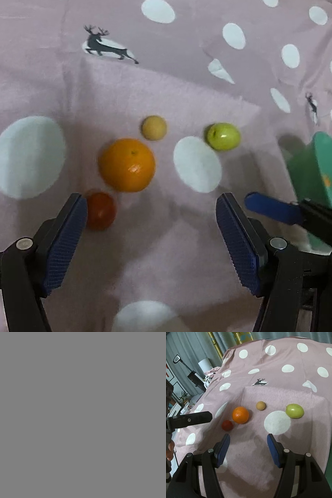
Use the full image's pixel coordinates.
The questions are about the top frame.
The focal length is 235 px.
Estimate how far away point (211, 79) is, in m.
0.341
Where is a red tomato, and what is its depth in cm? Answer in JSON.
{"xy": [101, 210], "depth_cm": 16.5}
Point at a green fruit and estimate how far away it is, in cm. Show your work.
Location: (223, 136)
Opposite edges: (222, 122), (222, 151)
Apparent size = 151 - 122 = 29 px
Physical size: about 3.5 cm
Distance from the camera = focal length * physical size / apparent size = 235 * 3.5 / 29 = 28.4 cm
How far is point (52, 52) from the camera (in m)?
0.244
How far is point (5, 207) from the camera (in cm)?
14.1
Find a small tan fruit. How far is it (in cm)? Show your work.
Location: (154, 127)
Opposite edges: (140, 128), (167, 128)
Apparent size = 167 - 140 = 27 px
Physical size: about 2.8 cm
Distance from the camera = focal length * physical size / apparent size = 235 * 2.8 / 27 = 24.4 cm
